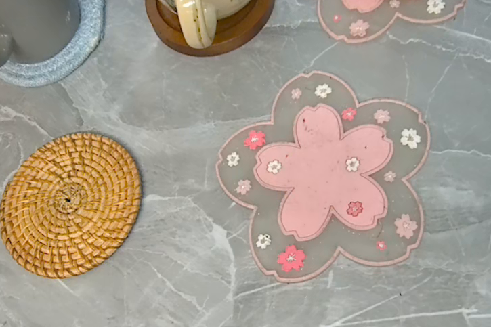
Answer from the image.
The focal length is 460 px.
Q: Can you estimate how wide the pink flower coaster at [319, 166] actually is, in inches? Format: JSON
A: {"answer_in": 5.8}
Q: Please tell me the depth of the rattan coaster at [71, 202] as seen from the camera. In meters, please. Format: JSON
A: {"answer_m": 0.337}
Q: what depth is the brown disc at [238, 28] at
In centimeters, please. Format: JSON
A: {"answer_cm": 36.5}
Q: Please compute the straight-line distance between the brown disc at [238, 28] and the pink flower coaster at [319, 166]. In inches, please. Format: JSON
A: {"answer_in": 5.1}
